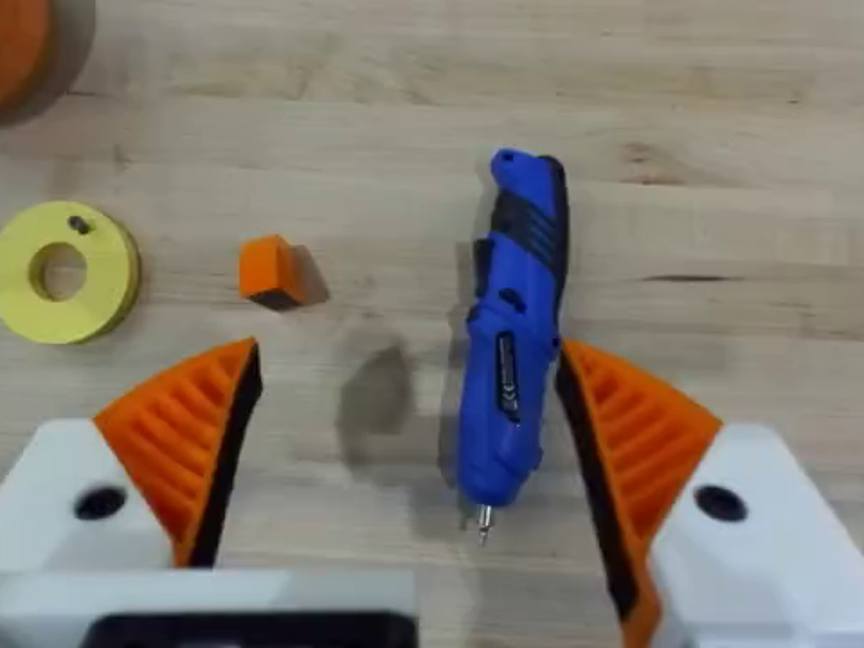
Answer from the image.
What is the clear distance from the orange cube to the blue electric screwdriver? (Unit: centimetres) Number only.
10
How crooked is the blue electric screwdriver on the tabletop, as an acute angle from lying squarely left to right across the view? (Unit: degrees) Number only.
83
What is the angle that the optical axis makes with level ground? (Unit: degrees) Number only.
85
